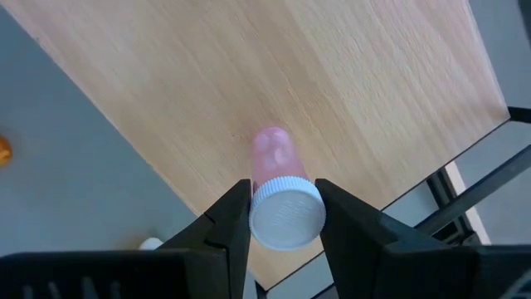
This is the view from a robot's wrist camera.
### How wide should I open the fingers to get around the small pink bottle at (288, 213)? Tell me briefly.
Approximately 2.0cm.

